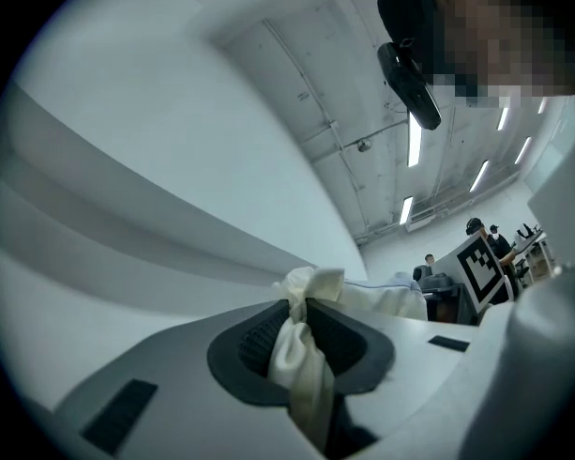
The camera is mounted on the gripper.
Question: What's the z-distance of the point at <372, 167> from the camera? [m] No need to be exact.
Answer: 2.19 m

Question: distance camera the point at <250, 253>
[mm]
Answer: 354 mm

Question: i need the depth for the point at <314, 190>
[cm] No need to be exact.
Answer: 115 cm

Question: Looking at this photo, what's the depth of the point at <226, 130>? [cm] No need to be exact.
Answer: 34 cm

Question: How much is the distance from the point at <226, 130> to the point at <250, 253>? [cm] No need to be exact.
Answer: 35 cm

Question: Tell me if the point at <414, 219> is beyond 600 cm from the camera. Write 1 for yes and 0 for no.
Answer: 0

